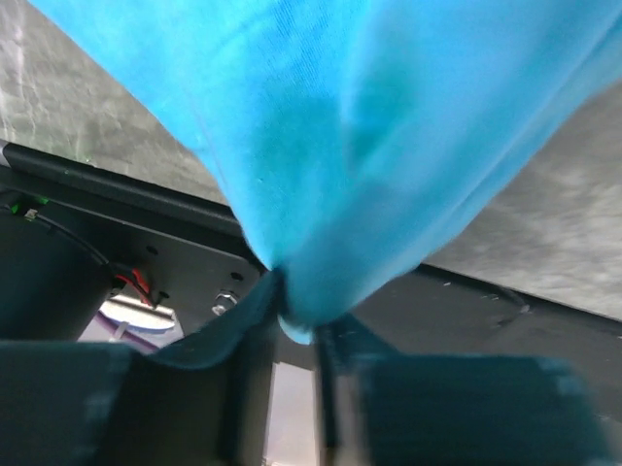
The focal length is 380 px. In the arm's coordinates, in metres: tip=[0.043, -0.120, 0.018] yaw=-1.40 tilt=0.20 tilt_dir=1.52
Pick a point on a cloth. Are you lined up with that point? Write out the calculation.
Cloth: pixel (357, 126)
Where the gripper would land: (303, 250)
Error right in the image: about 0.018 m
Error up in the image: about 0.067 m
Image right, in the arm's axes = (cos(yaw), sin(yaw)) = (cos(-1.40), sin(-1.40)) = (0.170, -0.985)
Image up, in the arm's axes = (-sin(yaw), cos(yaw)) = (0.985, 0.170)
Move = error right * image right + error up * image up = 0.018 * (0.170, -0.985) + 0.067 * (0.985, 0.170) = (0.069, -0.006) m
New position = tip + move = (0.043, -0.120) + (0.069, -0.006) = (0.112, -0.126) m
Distance to move = sqrt(0.069^2 + (-0.006)^2) = 0.069 m
Lined up (within 0.02 m)? 0.069 >= 0.02, so no
